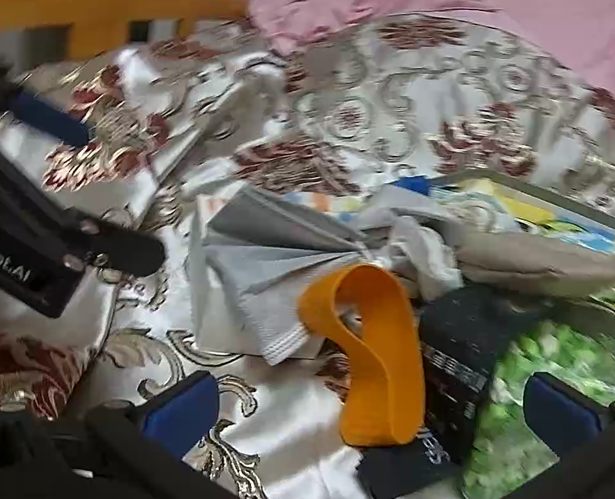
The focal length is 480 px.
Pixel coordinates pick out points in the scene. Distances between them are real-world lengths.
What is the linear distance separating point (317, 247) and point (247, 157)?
0.300 meters

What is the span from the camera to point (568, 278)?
0.762ft

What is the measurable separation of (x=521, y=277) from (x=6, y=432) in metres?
0.246

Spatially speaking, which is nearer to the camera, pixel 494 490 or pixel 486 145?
pixel 494 490

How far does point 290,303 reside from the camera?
10.12 inches

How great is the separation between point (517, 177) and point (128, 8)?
659mm

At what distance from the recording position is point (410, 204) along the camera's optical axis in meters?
0.300

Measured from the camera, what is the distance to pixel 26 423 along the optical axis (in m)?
0.073

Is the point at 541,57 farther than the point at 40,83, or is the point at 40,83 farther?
the point at 541,57

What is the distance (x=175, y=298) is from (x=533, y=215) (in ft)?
1.424

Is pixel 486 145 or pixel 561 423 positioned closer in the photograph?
pixel 561 423

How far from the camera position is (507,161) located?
24.90 inches

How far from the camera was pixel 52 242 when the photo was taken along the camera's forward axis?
12.8 centimetres

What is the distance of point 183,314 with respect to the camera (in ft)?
0.979

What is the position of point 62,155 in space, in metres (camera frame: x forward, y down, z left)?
(0.350, -0.076, 0.201)

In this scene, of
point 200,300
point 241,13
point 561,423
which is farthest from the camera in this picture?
point 241,13

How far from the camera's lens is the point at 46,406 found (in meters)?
0.164

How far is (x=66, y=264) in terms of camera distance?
12.5cm

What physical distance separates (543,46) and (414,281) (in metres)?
0.735

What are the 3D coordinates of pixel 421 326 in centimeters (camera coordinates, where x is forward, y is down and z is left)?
(24.9, 4.1, -6.1)

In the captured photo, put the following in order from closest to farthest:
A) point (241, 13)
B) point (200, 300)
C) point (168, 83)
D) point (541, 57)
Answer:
point (200, 300) → point (168, 83) → point (541, 57) → point (241, 13)

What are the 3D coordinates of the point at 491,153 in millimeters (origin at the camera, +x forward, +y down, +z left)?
(640, -140, -260)

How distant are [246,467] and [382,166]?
47.5cm
